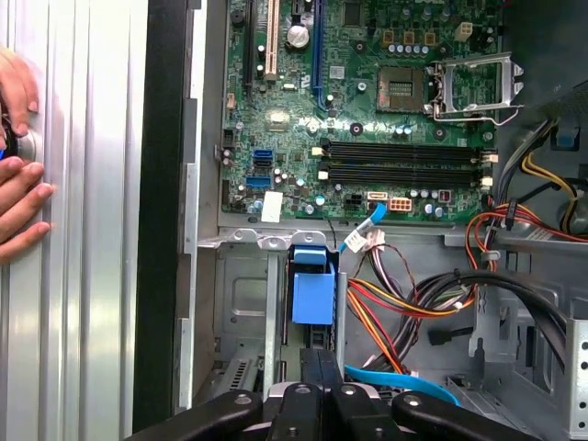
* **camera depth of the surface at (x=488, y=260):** 11.9 in
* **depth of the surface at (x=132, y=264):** 13.9 in
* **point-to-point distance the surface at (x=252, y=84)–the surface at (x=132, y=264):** 8.1 in
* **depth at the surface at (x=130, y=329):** 13.9 in
